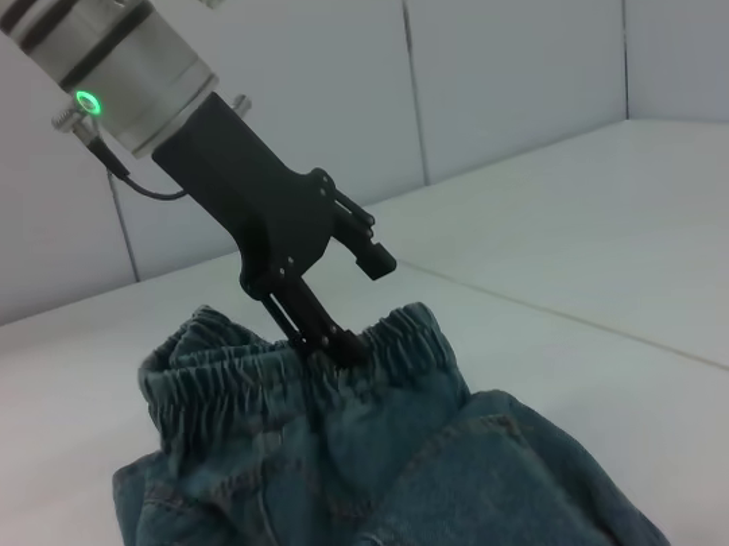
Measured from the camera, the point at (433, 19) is 99 cm away.
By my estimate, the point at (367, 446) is 39 cm from the camera.
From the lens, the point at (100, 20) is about 37 cm away.
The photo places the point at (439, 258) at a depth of 79 cm.
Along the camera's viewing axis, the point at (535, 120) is 112 cm out.
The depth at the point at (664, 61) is 113 cm.
